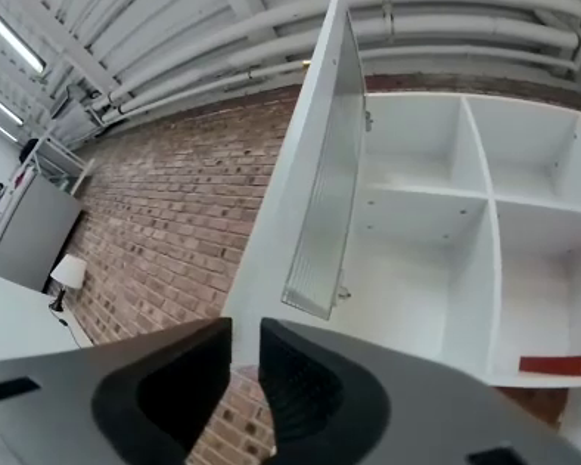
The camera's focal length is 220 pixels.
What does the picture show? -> A tilted view past a dark gripper shows a white shelving unit with an open door, a brick wall, a small lamp and white pipes along the ceiling.
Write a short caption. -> A gripper reaches toward a white shelving unit with an open door in a brick-walled room.
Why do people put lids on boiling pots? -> A lid traps heat, so the water boils faster and uses less energy.
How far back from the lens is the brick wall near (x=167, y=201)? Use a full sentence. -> The brick wall near (x=167, y=201) has a depth from the camera of 1.12 m.
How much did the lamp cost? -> Can't tell from the photo.
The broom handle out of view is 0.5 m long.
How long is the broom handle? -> The broom handle is 0.5 m long.
